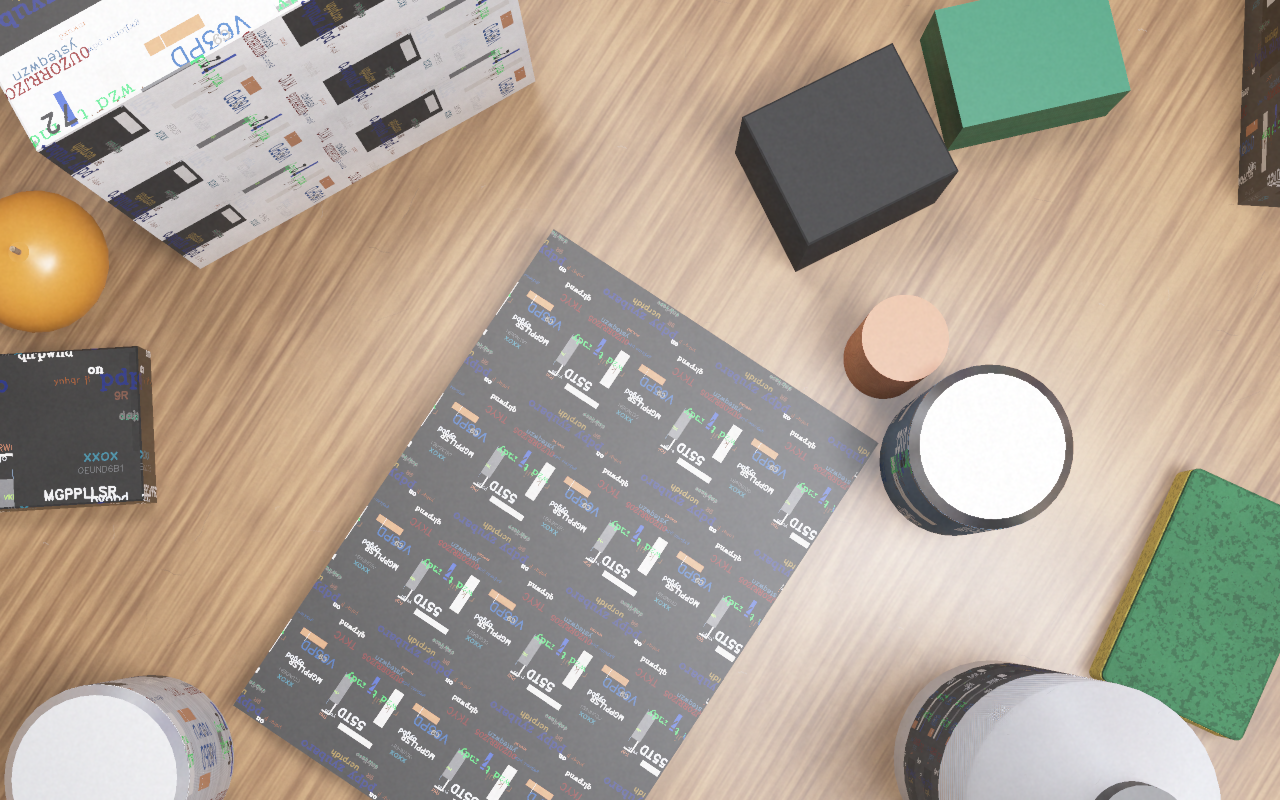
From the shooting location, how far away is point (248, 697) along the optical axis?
99.4cm

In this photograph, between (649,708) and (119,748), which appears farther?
(649,708)

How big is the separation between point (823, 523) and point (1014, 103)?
0.20 metres

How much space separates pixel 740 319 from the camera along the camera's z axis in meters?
1.04

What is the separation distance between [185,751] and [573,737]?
17.0 cm

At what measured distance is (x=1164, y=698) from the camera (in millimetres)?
992

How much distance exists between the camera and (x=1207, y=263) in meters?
1.04

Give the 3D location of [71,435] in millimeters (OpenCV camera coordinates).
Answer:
(-250, 16, 1008)

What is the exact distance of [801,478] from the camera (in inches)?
39.42

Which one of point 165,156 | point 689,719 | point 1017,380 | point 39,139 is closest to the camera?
point 39,139

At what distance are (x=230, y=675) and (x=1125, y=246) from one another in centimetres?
44.8

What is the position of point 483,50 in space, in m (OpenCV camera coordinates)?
(-0.065, -0.144, 0.948)

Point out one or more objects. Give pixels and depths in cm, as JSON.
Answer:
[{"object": "block", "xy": [1021, 67], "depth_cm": 99.4}, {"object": "can", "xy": [977, 452], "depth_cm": 91.3}]

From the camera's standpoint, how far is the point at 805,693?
1.03 metres

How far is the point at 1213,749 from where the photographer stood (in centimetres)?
102.4

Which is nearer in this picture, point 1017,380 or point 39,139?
point 39,139

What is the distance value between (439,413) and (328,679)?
12.5 centimetres

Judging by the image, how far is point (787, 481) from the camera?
39.41 inches
